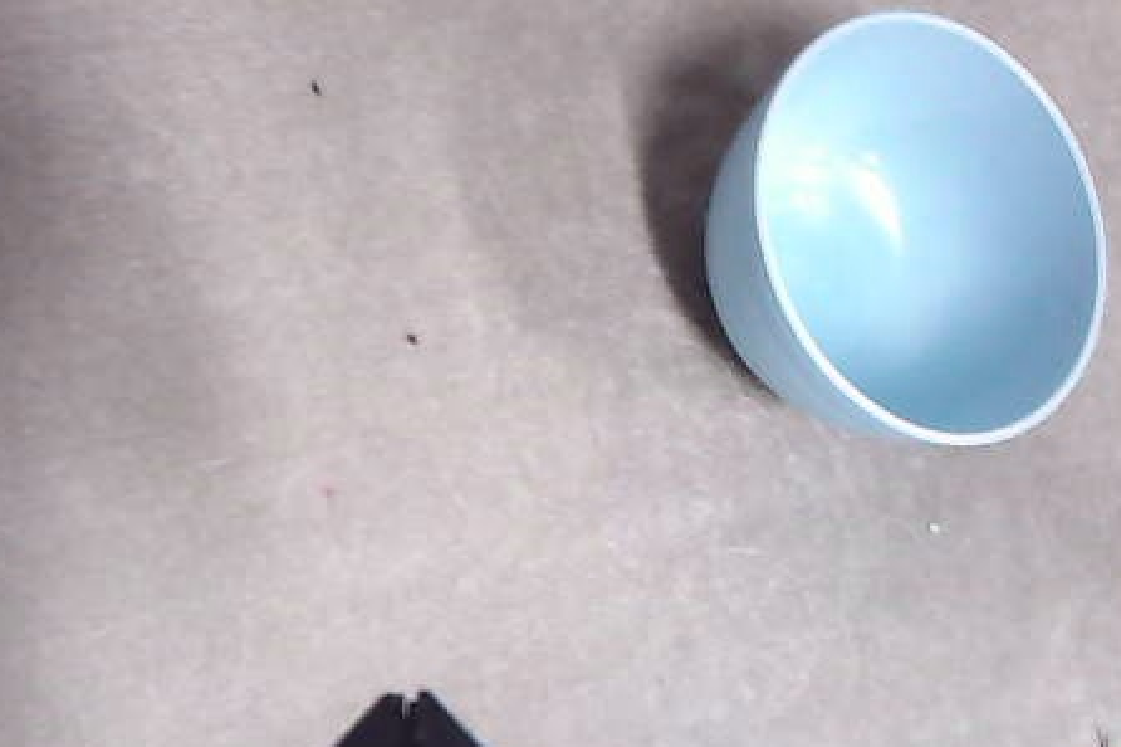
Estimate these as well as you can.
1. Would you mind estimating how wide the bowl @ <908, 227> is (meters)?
0.117 meters.
